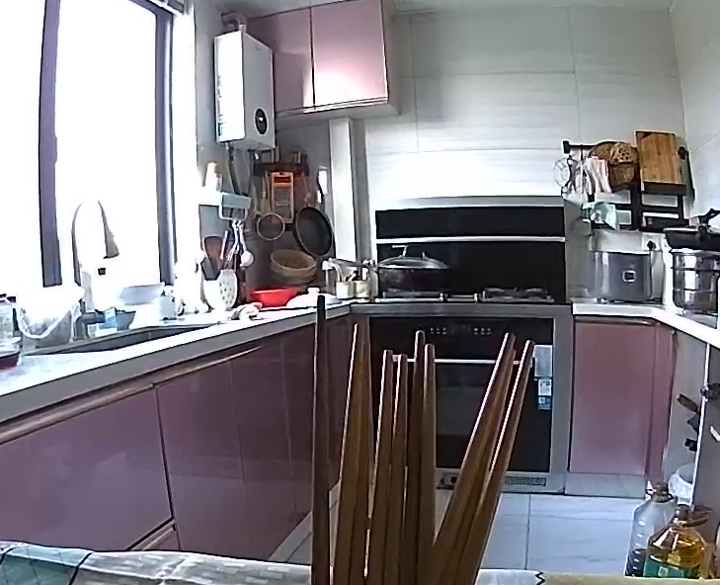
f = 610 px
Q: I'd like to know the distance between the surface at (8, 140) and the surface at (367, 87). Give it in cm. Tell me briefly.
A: The estimated distance from the surface at (367, 87) to the surface at (8, 140) is 165 cm.
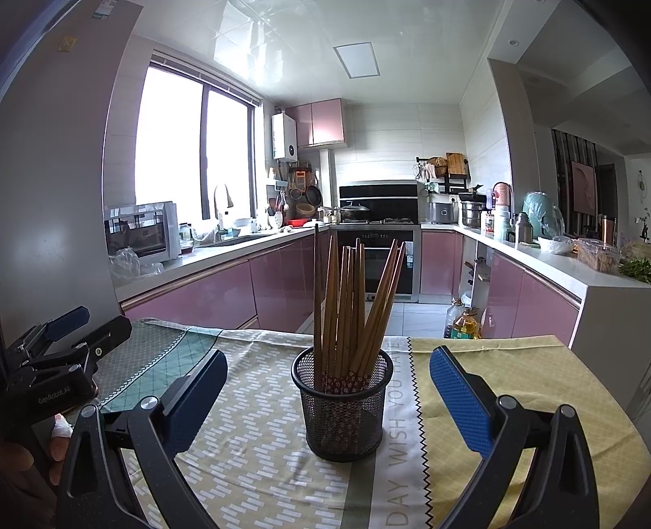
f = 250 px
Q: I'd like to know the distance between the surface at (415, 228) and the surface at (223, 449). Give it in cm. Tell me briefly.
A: The estimated distance from the surface at (223, 449) to the surface at (415, 228) is 233 cm.
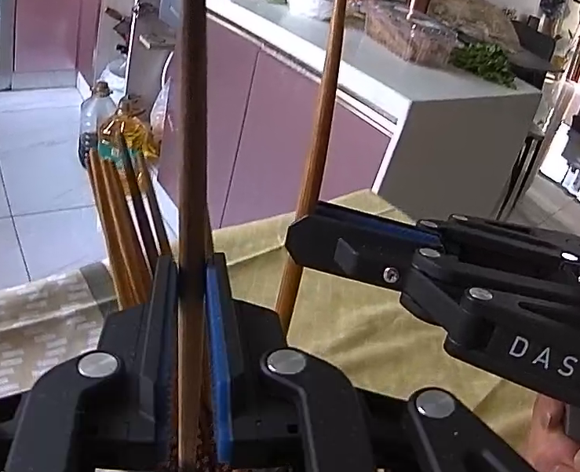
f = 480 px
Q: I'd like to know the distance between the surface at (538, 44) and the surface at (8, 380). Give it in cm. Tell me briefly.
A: The estimated distance from the surface at (8, 380) to the surface at (538, 44) is 304 cm.
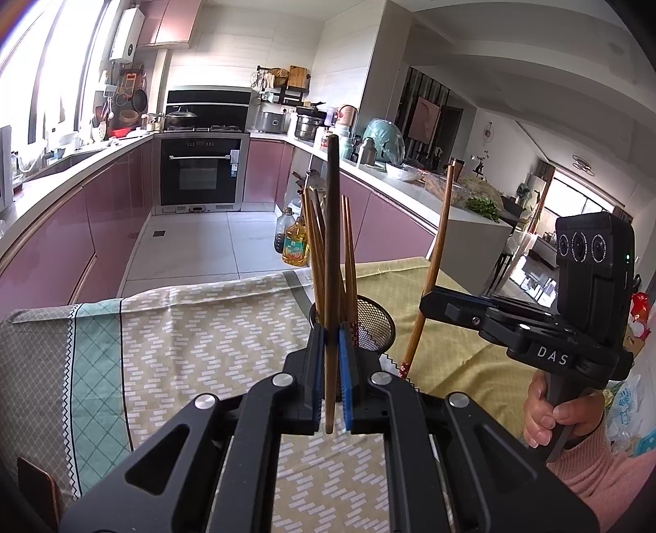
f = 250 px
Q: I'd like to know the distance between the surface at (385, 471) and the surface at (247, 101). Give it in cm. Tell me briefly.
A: The estimated distance from the surface at (247, 101) to the surface at (385, 471) is 287 cm.
